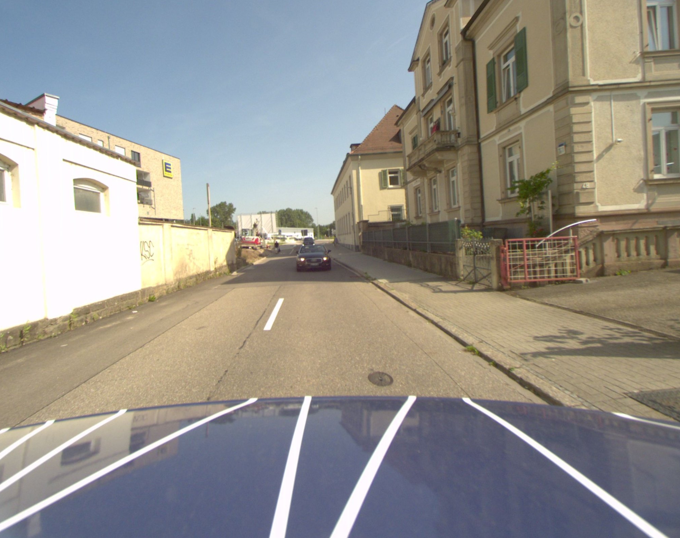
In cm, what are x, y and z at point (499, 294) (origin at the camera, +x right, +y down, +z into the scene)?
(364, 56, 765)

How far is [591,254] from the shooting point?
7.77 m

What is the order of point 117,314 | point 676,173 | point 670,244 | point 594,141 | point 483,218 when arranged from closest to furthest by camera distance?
1. point 117,314
2. point 670,244
3. point 594,141
4. point 676,173
5. point 483,218

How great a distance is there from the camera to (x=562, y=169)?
32.0 feet

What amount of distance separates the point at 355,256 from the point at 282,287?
48.9 feet

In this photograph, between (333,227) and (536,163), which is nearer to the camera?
(536,163)

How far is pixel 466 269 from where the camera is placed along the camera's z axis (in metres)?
9.23

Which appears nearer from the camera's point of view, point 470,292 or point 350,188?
point 470,292

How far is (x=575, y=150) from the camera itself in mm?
9289

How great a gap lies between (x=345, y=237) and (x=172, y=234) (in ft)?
101

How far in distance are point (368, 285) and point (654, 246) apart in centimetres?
706

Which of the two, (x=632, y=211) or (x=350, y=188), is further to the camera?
(x=350, y=188)

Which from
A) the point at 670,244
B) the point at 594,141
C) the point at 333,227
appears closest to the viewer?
the point at 670,244

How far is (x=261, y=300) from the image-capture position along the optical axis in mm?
8944

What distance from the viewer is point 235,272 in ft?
61.3

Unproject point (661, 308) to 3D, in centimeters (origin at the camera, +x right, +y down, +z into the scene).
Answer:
(523, 61, 573)

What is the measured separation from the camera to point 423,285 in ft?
31.5

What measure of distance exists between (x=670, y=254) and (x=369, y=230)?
20012mm

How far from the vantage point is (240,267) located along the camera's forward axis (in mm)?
20006

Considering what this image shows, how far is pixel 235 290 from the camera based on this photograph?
1113 cm

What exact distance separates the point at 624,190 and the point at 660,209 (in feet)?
3.81

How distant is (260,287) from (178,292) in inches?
116

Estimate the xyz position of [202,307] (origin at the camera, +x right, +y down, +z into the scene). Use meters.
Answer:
(-3.87, 1.06, 8.40)
